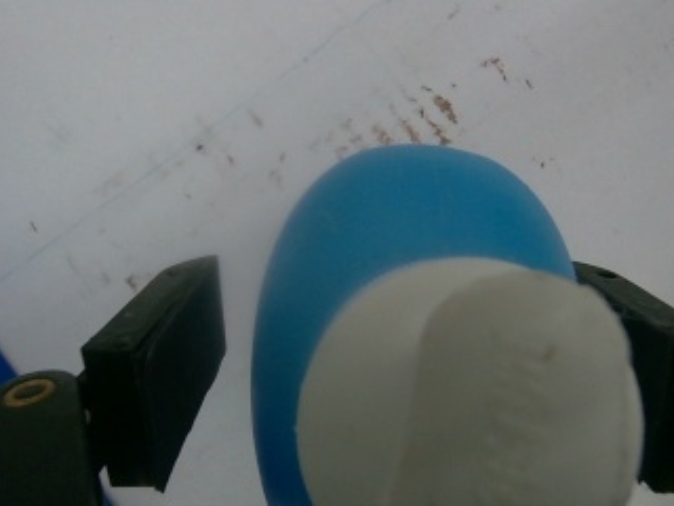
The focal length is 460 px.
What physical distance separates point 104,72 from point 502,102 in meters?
0.202

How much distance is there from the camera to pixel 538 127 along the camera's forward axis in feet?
0.753

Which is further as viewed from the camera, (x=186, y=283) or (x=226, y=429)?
(x=226, y=429)

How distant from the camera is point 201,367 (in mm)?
92

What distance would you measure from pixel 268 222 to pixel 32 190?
4.78 inches

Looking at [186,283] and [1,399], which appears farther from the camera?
[186,283]

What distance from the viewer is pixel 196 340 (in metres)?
0.090

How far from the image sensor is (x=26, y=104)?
23.1 cm

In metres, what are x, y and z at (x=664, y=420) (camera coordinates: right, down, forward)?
(0.050, 0.026, 0.069)

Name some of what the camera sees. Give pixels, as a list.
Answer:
- white cap (481, 388)

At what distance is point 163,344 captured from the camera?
75 mm

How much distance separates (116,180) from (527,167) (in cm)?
20.7

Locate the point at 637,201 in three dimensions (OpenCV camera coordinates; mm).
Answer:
(152, -26, 229)

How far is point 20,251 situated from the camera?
9.09 inches

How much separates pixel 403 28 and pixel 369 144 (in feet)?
0.200

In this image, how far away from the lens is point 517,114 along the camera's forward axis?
0.753ft

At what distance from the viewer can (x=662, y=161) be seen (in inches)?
9.03
